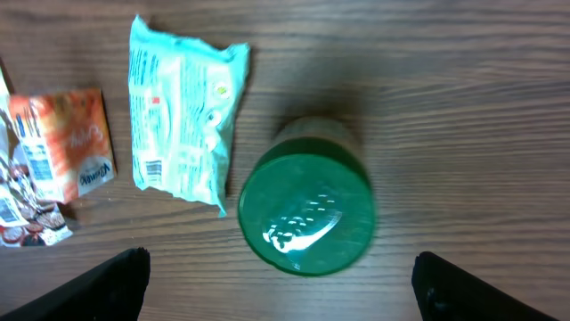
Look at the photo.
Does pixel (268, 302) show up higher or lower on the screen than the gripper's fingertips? lower
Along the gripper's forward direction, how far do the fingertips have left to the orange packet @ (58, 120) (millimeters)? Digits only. 107
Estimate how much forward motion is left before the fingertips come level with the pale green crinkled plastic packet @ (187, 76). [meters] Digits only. 0.112
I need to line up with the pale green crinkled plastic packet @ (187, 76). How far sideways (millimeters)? left by 60
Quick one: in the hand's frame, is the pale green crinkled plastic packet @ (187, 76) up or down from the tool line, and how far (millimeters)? up by 44
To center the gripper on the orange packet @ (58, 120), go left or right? left
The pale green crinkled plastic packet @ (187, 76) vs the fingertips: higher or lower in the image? higher
